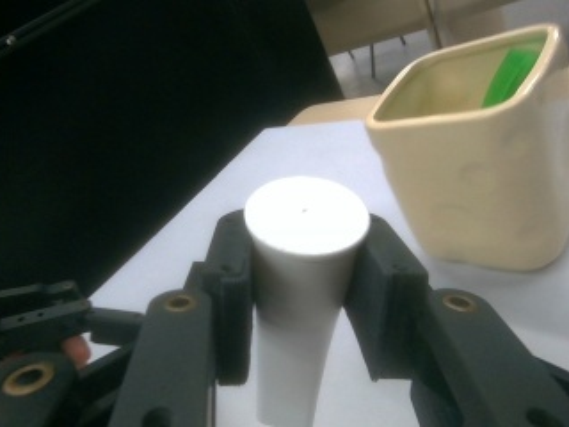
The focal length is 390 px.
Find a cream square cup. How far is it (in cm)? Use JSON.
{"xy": [484, 168], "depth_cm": 18.1}
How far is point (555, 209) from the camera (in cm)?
19.5
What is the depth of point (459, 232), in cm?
22.0
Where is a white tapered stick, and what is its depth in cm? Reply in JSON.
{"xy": [301, 294], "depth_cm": 8.9}
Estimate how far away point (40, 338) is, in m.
0.218
